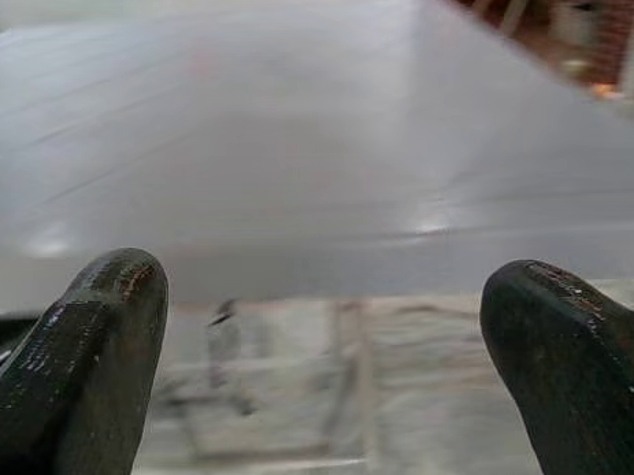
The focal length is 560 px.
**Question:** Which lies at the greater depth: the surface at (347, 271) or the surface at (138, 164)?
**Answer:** the surface at (138, 164)

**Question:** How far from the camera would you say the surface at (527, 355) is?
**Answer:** 8.8cm

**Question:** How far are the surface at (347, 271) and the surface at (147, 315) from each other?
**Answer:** 23.7cm

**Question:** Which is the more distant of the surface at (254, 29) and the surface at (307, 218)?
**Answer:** the surface at (254, 29)

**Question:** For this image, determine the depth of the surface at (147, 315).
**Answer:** 8.6cm

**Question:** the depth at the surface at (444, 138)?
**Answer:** 41.0cm

